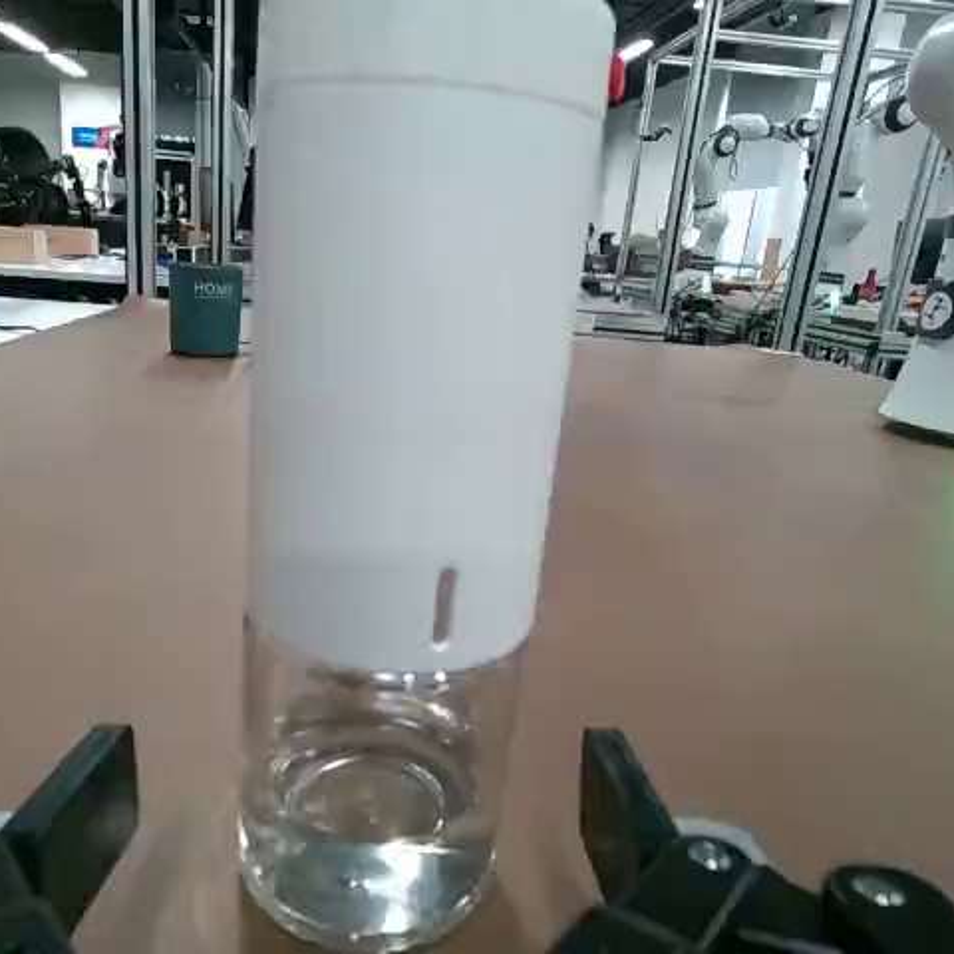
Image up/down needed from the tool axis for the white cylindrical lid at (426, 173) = up
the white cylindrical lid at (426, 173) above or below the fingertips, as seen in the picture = above
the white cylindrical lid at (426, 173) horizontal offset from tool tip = right 1.2 centimeters
